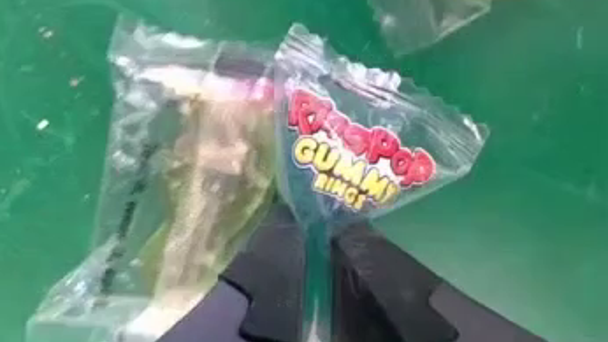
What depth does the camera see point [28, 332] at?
13.5 centimeters.
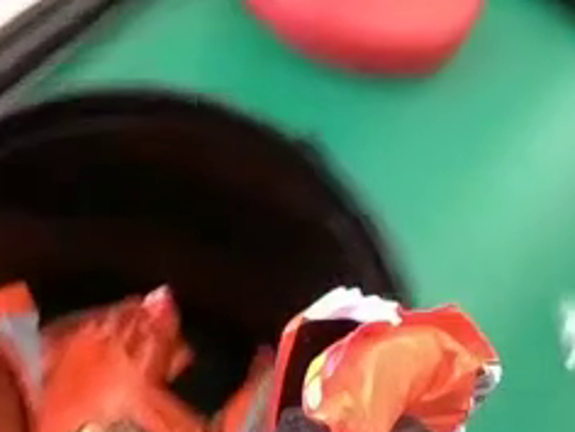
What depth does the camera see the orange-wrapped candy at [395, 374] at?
10.4 centimeters.
